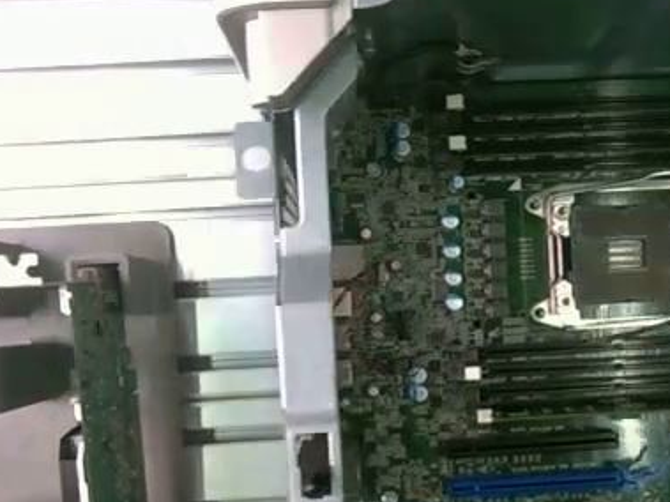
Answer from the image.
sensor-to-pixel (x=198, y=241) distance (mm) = 382
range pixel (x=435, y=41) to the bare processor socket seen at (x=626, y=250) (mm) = 148
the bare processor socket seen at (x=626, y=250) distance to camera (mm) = 354
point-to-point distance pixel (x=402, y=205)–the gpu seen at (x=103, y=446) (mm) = 185
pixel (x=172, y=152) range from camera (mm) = 387
